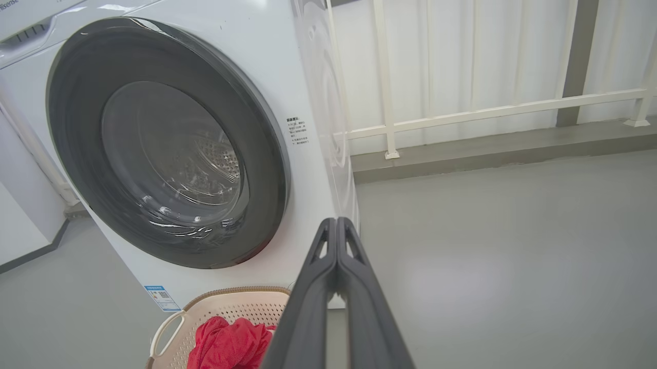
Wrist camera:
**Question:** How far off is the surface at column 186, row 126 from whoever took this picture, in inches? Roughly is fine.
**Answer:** 19 inches

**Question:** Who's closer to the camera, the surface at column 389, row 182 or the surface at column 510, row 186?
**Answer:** The surface at column 510, row 186

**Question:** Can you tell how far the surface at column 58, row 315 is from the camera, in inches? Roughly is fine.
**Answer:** 36 inches

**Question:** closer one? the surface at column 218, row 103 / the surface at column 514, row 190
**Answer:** The surface at column 218, row 103

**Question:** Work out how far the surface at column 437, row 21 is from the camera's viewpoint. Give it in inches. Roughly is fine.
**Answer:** 44 inches

